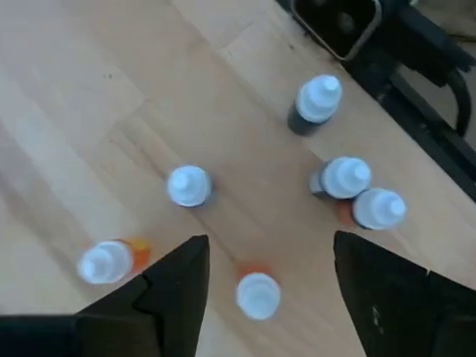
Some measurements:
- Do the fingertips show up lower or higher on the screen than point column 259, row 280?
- higher
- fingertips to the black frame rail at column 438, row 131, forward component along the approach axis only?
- 7.5 cm
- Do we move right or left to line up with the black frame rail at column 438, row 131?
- right
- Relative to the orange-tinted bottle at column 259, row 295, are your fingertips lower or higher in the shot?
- higher
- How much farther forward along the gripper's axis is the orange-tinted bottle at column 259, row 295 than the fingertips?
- 0.6 cm
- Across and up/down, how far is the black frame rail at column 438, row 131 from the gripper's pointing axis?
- right: 9.5 cm and up: 2.3 cm
